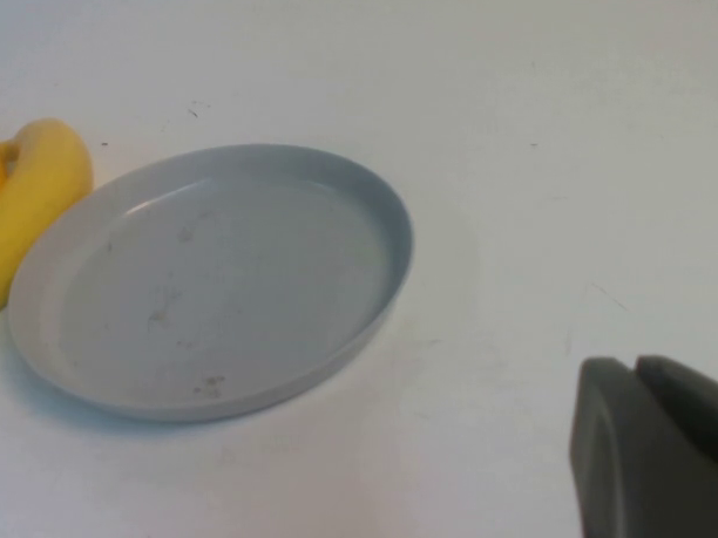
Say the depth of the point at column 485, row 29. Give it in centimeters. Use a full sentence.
Seen from the camera, the point at column 485, row 29 lies at a depth of 53.2 cm.

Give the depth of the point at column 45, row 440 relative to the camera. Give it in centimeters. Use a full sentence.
Seen from the camera, the point at column 45, row 440 lies at a depth of 27.7 cm.

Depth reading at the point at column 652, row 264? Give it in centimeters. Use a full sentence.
The point at column 652, row 264 sits 33.0 cm from the camera.

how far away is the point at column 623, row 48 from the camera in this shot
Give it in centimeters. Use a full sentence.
The point at column 623, row 48 sits 49.3 cm from the camera.

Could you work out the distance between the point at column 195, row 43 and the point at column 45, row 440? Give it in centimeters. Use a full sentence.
From the point at column 195, row 43 to the point at column 45, row 440 it is 36.0 cm.

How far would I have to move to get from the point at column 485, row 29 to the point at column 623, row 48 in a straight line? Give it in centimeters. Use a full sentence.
As the crow flies, the point at column 485, row 29 to the point at column 623, row 48 is 10.0 cm.

